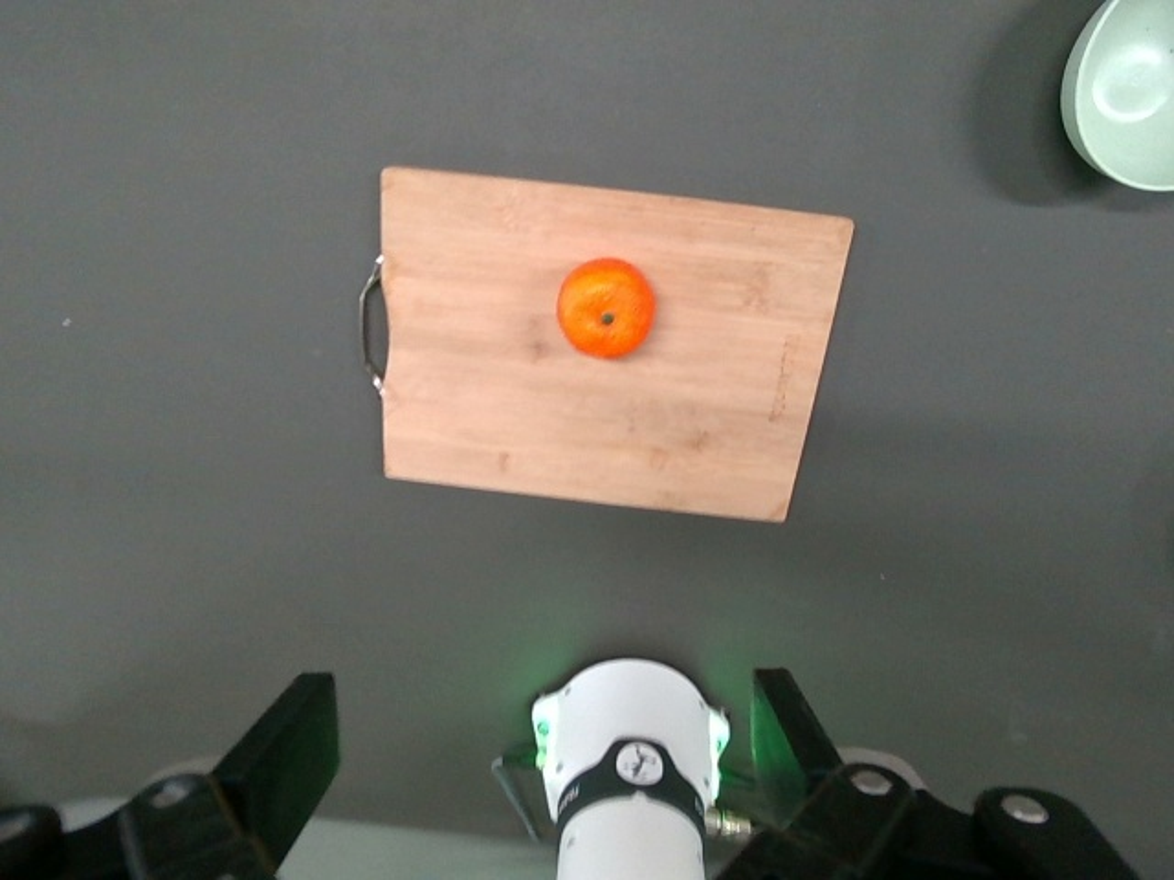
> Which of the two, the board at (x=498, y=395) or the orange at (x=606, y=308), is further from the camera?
The board.
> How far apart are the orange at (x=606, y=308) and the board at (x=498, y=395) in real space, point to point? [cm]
12.9 centimeters.
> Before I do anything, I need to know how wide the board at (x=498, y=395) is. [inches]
12.8 inches.
